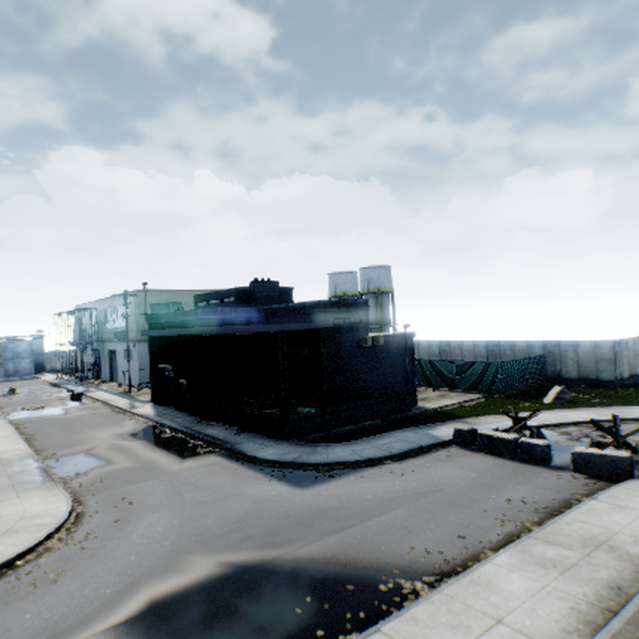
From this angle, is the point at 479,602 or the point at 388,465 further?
the point at 388,465

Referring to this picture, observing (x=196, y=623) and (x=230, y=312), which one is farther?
(x=230, y=312)

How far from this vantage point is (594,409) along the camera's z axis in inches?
1123

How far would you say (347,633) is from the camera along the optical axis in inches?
372

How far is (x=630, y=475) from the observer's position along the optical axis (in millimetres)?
17350

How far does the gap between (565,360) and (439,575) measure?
30704 millimetres

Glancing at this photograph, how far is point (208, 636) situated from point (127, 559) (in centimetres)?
441

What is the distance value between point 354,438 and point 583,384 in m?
20.2

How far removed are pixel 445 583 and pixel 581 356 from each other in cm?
3092

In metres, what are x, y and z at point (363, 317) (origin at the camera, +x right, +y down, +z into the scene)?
(2.59, -0.05, 29.42)

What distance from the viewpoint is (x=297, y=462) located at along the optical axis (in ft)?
66.9

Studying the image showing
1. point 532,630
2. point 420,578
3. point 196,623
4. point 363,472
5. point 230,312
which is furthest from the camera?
point 230,312

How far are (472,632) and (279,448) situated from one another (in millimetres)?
14325

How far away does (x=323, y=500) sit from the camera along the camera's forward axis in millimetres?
16401

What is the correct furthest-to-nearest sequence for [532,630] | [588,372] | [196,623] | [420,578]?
[588,372] → [420,578] → [196,623] → [532,630]

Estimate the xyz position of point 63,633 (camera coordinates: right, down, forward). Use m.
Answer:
(-5.30, 6.51, 9.56)

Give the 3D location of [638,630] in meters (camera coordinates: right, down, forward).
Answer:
(5.78, 5.71, 9.12)

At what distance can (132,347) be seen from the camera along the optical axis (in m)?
48.5

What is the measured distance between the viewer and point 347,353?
2844 centimetres

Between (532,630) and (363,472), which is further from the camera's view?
(363,472)

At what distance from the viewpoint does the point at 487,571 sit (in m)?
11.3

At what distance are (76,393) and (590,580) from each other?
41785 mm

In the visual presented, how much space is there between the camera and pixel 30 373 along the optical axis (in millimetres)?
70695
